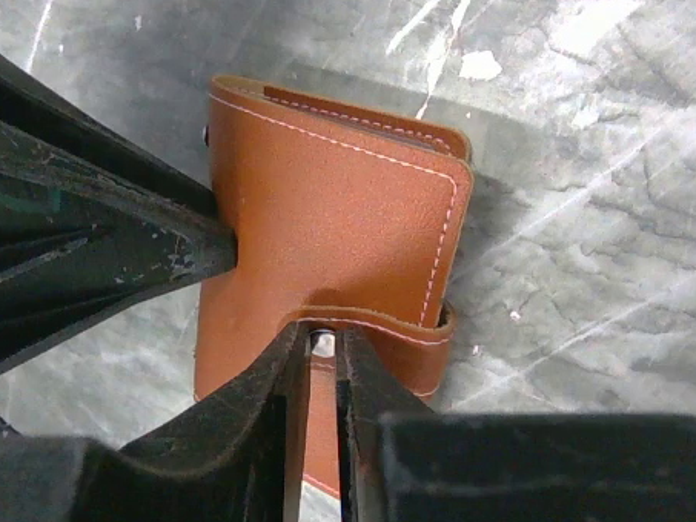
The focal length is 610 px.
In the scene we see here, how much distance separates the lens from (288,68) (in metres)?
0.159

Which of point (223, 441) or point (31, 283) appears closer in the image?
point (223, 441)

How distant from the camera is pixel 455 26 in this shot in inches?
5.29

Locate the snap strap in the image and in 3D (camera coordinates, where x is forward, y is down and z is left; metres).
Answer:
[384, 329], at (0.145, 0.016, -0.009)

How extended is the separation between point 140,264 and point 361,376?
0.072 m

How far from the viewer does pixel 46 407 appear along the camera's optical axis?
0.928ft

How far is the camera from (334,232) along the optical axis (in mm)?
145

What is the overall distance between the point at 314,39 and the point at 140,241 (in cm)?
6.6

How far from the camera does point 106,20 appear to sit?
18.4 cm

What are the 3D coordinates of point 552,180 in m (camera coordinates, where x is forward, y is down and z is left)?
(0.135, -0.018, -0.046)

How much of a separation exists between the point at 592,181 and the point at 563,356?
0.143ft

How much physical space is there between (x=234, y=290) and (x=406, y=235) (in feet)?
0.191

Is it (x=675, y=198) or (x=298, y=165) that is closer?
(x=675, y=198)

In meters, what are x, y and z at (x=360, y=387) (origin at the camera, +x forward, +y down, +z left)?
(0.099, 0.021, -0.002)

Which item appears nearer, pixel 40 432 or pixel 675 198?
pixel 675 198

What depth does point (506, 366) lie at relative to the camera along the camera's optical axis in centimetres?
15.6

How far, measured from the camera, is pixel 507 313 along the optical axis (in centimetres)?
15.1

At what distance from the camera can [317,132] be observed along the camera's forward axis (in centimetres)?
13.9
